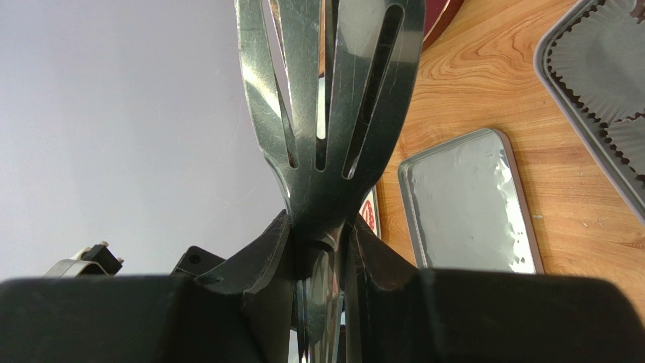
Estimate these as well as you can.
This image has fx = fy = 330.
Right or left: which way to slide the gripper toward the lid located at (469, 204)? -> Easy: right.
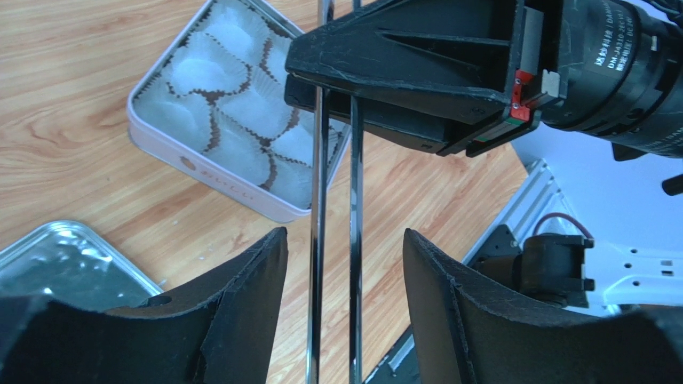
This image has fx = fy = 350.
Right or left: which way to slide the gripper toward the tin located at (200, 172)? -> Easy: left.
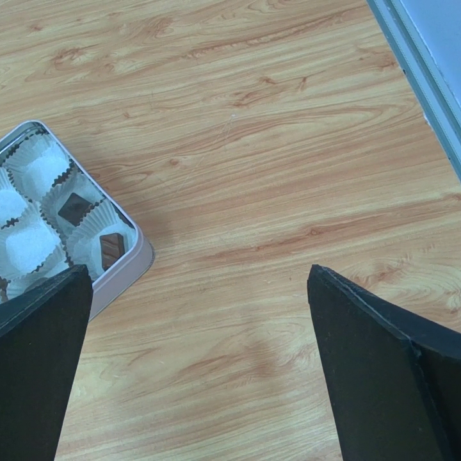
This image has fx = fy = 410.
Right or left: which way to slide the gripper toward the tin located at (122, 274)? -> Easy: left.
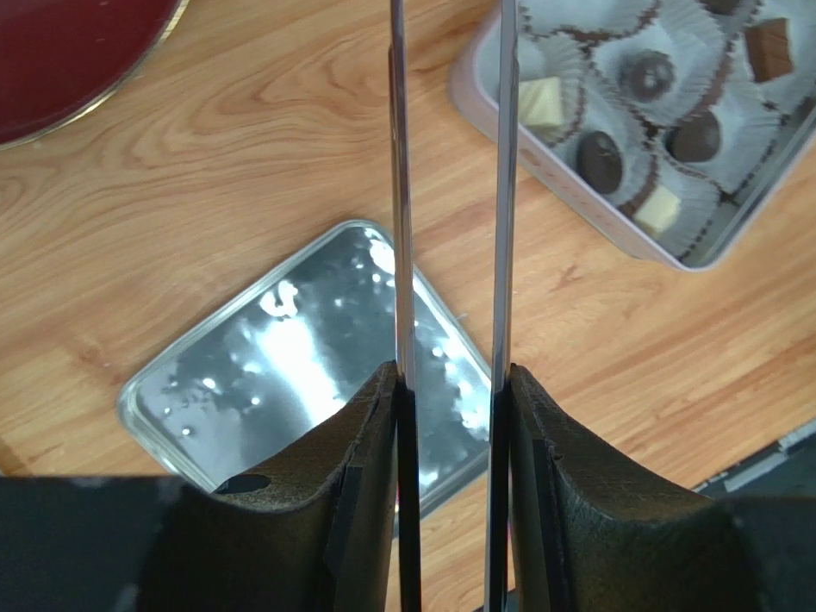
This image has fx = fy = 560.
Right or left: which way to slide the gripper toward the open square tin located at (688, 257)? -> Easy: right.
